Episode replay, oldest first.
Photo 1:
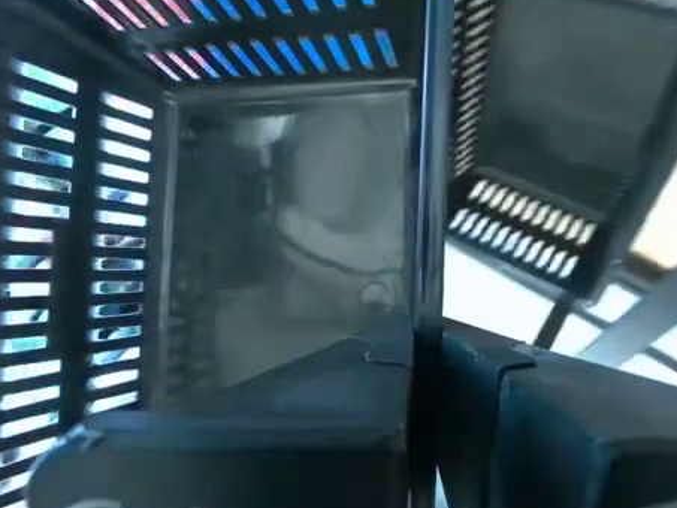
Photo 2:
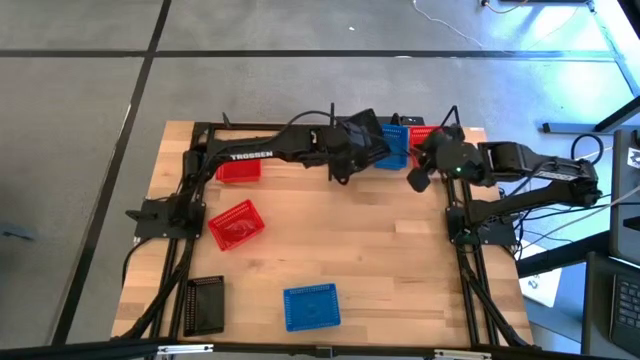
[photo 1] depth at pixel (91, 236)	15 cm
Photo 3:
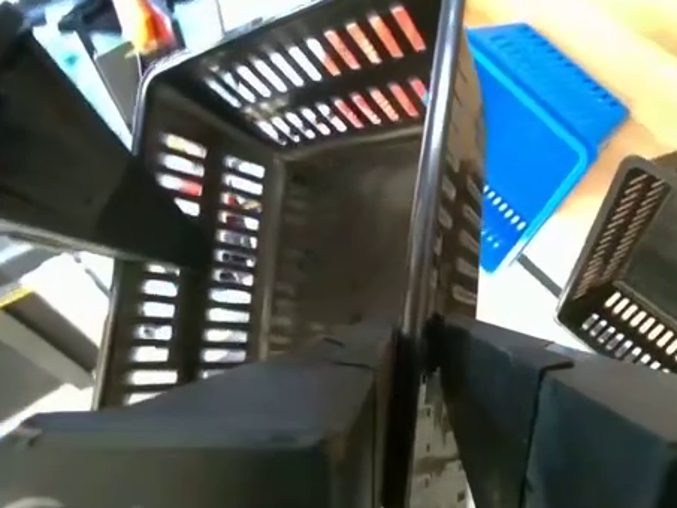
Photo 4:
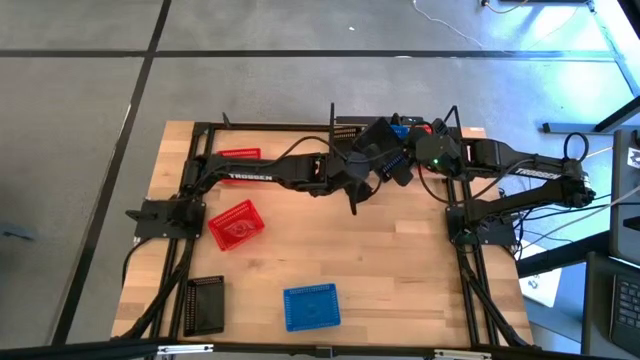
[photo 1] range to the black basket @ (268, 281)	17 cm
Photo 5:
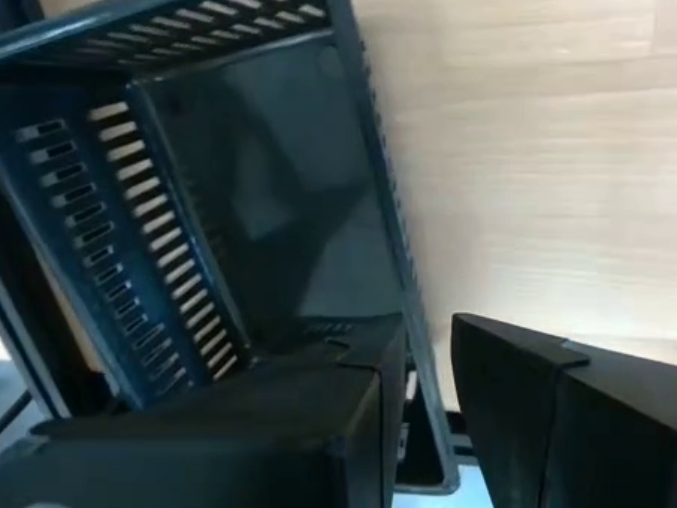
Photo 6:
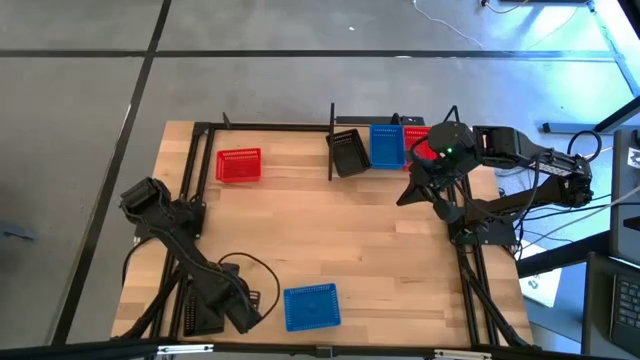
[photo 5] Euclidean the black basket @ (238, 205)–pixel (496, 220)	10 cm
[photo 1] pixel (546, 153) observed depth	28 cm
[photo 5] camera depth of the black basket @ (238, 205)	20 cm
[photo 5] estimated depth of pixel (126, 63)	17 cm
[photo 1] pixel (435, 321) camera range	9 cm
